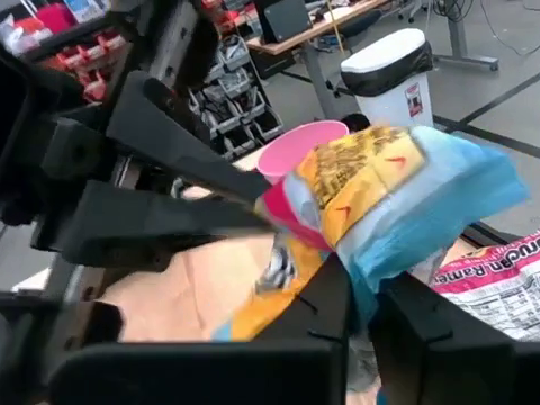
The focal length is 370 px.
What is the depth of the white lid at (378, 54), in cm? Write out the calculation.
Real span ≈ 44.5 cm
Edge pixels: (345, 71), (423, 32)
Span in pixels = √((423 - 345)² + (71 - 32)²) = 87 px
Depth = focal length · real span / span in pixels = 370 · 44.5 / 87 = 189.3 cm
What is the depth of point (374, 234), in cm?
8.7
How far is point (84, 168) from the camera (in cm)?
14.0
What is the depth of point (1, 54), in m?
0.122
